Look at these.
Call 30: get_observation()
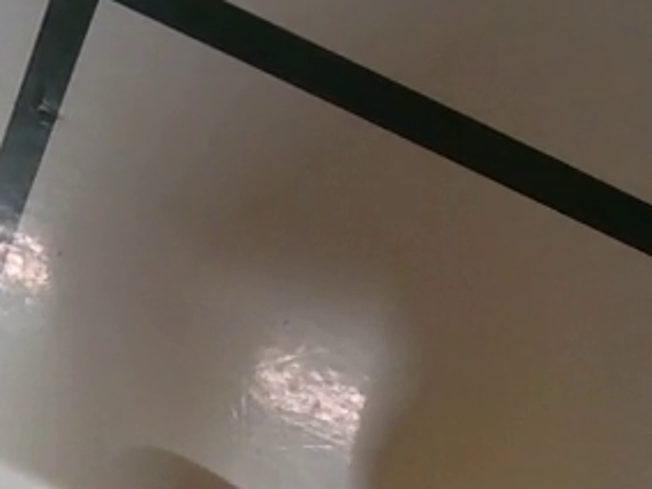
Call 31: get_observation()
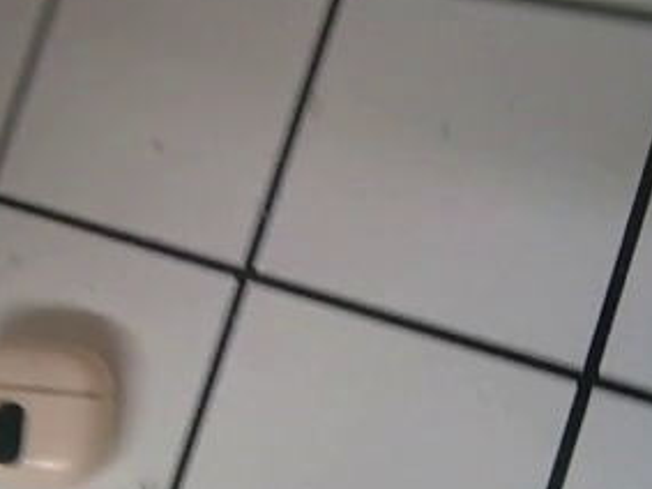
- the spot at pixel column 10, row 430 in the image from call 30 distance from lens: 9.5 cm
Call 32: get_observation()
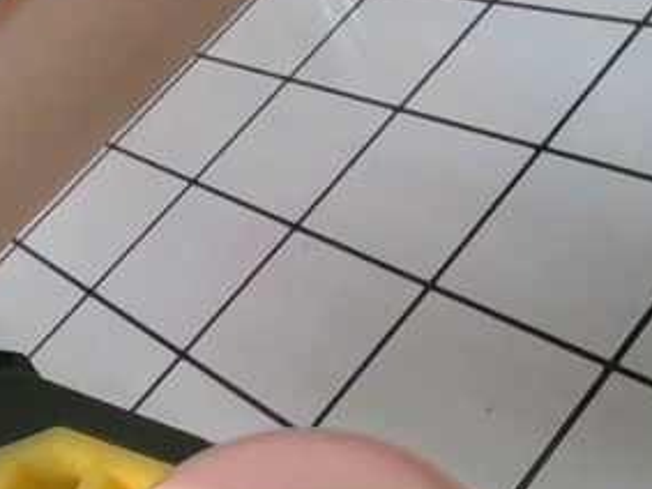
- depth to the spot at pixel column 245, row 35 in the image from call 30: 7.6 cm
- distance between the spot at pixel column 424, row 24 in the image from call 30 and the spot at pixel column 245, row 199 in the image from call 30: 2.2 cm
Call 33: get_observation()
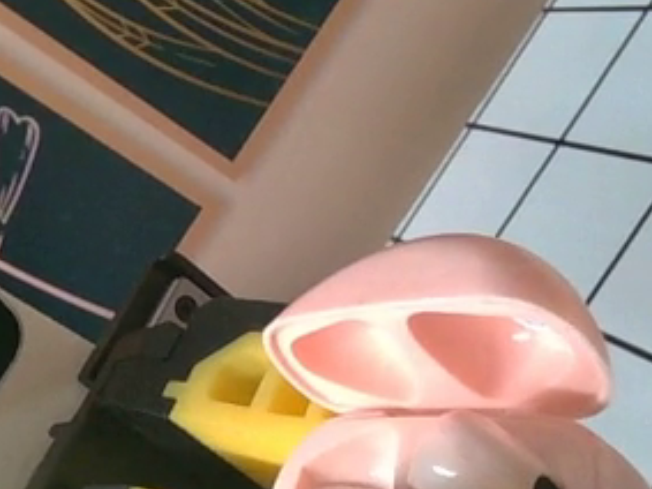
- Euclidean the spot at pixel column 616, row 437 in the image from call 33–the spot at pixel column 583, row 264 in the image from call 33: 11.3 cm
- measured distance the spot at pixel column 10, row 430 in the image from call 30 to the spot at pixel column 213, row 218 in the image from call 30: 3.5 cm
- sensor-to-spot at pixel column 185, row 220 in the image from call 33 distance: 70.6 cm
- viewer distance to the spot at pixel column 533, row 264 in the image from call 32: 45.8 cm
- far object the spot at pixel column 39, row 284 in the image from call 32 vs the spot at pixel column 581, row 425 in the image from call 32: the spot at pixel column 39, row 284 in the image from call 32
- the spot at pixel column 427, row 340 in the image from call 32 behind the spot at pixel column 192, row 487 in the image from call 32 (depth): 34.5 cm
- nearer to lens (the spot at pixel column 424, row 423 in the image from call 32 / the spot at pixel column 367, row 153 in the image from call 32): the spot at pixel column 424, row 423 in the image from call 32
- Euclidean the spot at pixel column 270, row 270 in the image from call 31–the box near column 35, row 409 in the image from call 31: 8.1 cm
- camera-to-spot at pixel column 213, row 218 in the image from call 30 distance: 8.3 cm
